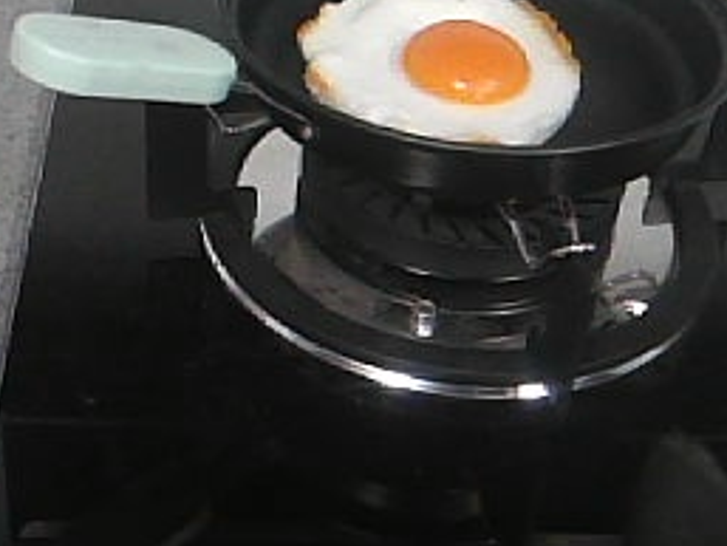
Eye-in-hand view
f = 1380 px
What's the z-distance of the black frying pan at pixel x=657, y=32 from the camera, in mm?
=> About 470 mm
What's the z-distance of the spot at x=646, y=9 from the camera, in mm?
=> About 477 mm
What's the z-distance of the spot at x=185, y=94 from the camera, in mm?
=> About 371 mm
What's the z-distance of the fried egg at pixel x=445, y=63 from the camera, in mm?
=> About 431 mm
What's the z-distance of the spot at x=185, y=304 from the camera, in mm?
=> About 451 mm
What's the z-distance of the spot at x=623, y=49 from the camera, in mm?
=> About 470 mm
